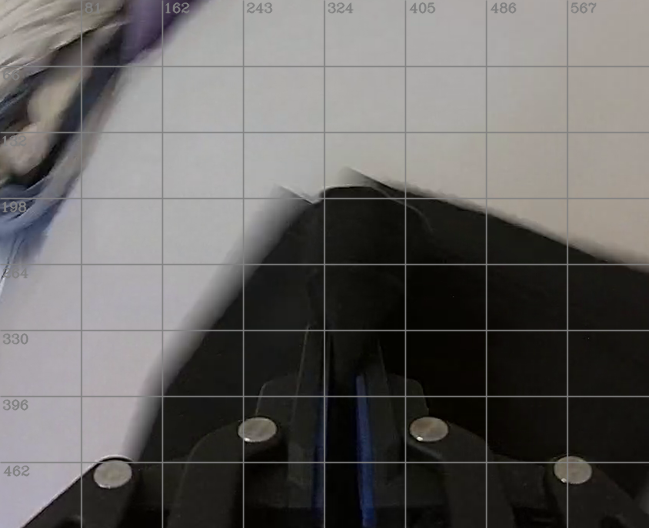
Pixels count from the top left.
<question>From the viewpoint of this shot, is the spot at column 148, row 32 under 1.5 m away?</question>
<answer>Yes</answer>
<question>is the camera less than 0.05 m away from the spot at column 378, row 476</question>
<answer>No</answer>
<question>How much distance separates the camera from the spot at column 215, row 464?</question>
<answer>The distance between the lens and the spot at column 215, row 464 is 0.070 m.</answer>
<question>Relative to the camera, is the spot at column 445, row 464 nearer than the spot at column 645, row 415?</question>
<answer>Yes</answer>
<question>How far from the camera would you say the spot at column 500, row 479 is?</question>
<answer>Measured from the camera, the spot at column 500, row 479 is 0.064 m away.</answer>
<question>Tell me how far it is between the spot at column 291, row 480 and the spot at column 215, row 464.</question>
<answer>The Euclidean distance from the spot at column 291, row 480 to the spot at column 215, row 464 measures 0.012 m.</answer>
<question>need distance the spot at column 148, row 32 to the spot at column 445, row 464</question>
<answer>The 3D distance between the spot at column 148, row 32 and the spot at column 445, row 464 comes to 0.993 m.</answer>
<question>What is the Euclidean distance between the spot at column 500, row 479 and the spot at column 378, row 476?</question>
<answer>A straight line from the spot at column 500, row 479 to the spot at column 378, row 476 would be 0.019 m long.</answer>
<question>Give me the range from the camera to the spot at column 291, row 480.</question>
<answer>The scene depth at the spot at column 291, row 480 is 0.071 m.</answer>
